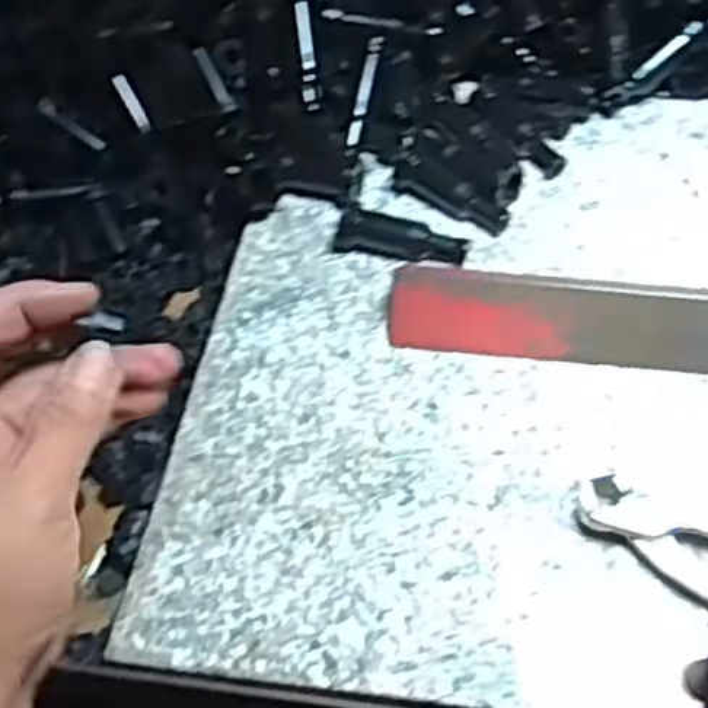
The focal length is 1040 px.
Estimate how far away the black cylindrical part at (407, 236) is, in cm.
52.1
